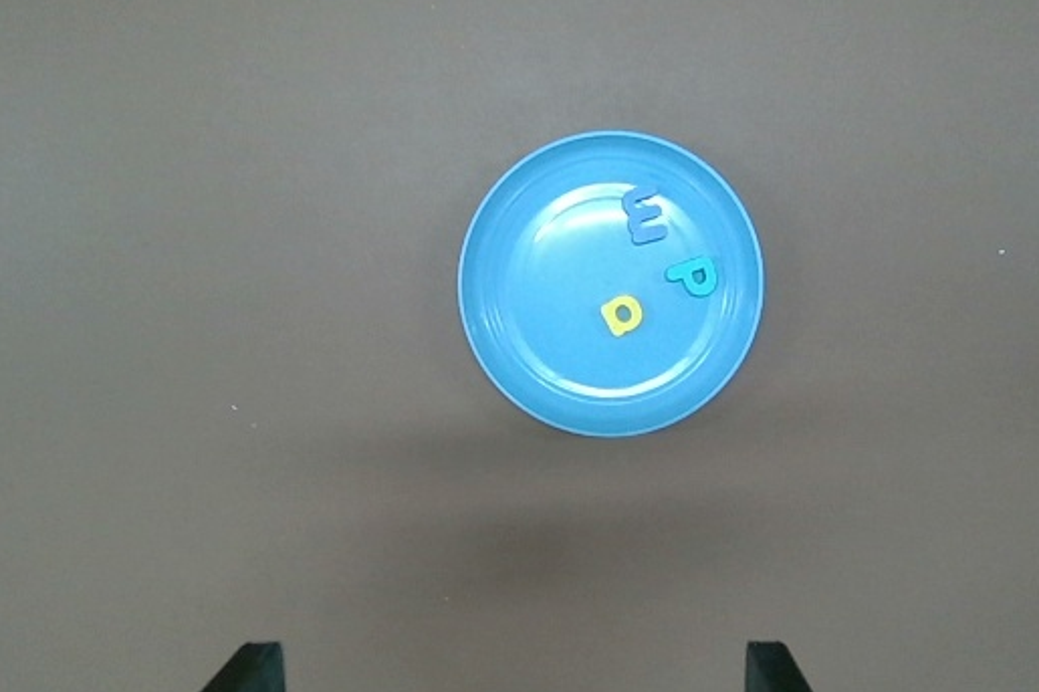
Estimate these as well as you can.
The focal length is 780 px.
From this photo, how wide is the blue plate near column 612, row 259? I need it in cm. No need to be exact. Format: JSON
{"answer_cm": 20}
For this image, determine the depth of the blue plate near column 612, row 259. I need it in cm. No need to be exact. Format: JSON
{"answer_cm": 52}
